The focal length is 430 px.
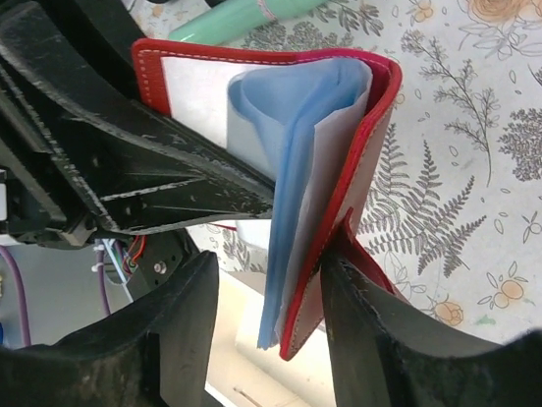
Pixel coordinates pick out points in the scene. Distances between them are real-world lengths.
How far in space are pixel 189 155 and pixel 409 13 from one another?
24.7 cm

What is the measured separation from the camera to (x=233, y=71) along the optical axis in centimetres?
14.4

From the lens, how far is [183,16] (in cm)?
49.2

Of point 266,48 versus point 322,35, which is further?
point 266,48

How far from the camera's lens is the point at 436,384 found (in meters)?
0.05

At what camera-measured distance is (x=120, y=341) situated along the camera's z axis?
72 mm

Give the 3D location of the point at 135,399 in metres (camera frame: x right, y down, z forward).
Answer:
(-0.020, 0.029, 0.062)

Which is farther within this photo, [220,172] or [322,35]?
[322,35]

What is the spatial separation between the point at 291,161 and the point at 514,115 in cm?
23.0

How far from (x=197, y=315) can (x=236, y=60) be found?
0.08m

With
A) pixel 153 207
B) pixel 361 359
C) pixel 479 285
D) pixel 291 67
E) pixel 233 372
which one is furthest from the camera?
pixel 233 372

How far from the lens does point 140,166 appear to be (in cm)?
18.1

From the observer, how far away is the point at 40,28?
0.14m

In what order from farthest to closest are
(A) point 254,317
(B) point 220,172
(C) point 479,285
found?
(A) point 254,317, (C) point 479,285, (B) point 220,172

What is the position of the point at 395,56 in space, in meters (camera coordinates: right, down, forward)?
(0.096, -0.114, 0.329)

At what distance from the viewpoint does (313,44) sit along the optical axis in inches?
14.82

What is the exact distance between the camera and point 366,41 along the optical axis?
13.58 inches

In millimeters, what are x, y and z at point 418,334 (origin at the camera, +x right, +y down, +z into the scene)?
(26, 23, 75)

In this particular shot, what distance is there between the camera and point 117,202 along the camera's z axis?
0.619 ft

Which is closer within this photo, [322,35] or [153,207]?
[153,207]

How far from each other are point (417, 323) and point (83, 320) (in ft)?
1.93

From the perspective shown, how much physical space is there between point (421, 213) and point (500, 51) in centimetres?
12.1

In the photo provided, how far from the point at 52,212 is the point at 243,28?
284mm
